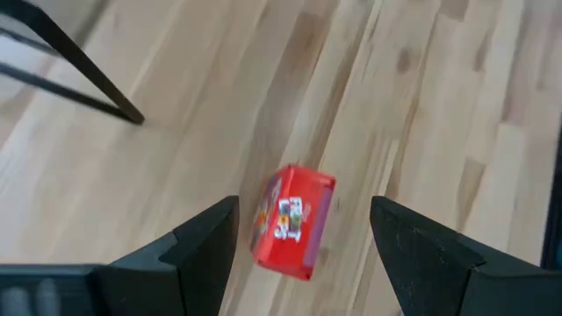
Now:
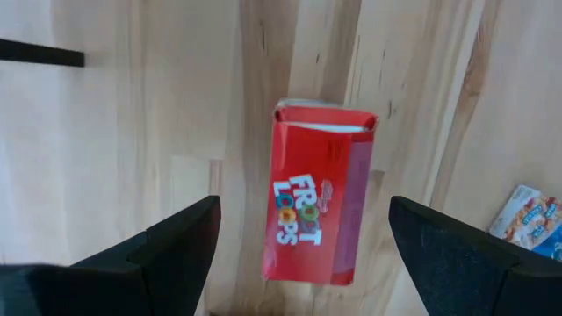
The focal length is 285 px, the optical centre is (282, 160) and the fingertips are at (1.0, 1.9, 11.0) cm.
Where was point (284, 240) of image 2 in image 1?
[278, 235]
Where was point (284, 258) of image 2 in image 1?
[276, 248]
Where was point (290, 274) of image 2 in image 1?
[276, 259]
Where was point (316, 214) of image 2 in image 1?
[300, 222]
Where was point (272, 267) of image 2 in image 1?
[267, 253]
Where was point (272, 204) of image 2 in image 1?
[276, 212]
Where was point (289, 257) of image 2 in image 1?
[279, 247]
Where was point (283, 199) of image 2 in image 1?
[283, 209]
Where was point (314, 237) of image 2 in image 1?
[296, 235]
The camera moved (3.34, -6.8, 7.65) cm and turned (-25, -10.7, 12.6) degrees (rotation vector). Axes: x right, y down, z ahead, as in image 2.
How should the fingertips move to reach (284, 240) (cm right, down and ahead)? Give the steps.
Same point in image 1: (278, 235)
Lens distortion: small
Without the rotation = (278, 235) rotated by (25, 10.7, -12.6) degrees = (334, 102)
Shift in y = 102 − 240 = -138 px
Pixels from centre = 102 − 160 = -58 px
Depth = (focal length × move down − pixels from centre × move ahead) / shift = (285 × (-6.8) − (-58) × 7.65) / (-138) = (-1938 − (-443.7)) / (-138) = -1494.3 / (-138) = 10.8 cm
Right of the camera = (x − centre x) × depth / focal length = (284 − 282) × 10.8 / 285 = 0.1 cm
Down from the camera = (y − centre y) × depth / focal length = (240 − 160) × 10.8 / 285 = 3.0 cm
Offset = (right, down, depth) − fingertips = (0.1, 3.0, 10.8) − (1.0, 1.9, 11.0) = (-0.9, 1.1, -0.2) cm
If I closed now, would that point be between the fingertips? maybe
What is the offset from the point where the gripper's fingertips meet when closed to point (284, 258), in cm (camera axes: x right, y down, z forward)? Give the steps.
Same point in image 1: (276, 248)
Lens distortion: small
Without the rotation = (276, 248) rotated by (25, 10.7, -12.6) degrees = (335, 115)
Shift in y = 115 − 258 = -143 px
Pixels from centre = 115 − 160 = -45 px
Depth = (focal length × move down − pixels from centre × move ahead) / shift = (285 × (-6.8) − (-45) × 7.65) / (-143) = (-1938 − (-344.25)) / (-143) = -1593.75 / (-143) = 11.1 cm
Right of the camera = (x − centre x) × depth / focal length = (284 − 282) × 11.1 / 285 = 0.1 cm
Down from the camera = (y − centre y) × depth / focal length = (258 − 160) × 11.1 / 285 = 3.8 cm
Offset = (right, down, depth) − fingertips = (0.1, 3.8, 11.1) − (1.0, 1.9, 11.0) = (-0.9, 1.9, 0.1) cm
If I closed now, would that point be between the fingertips? no
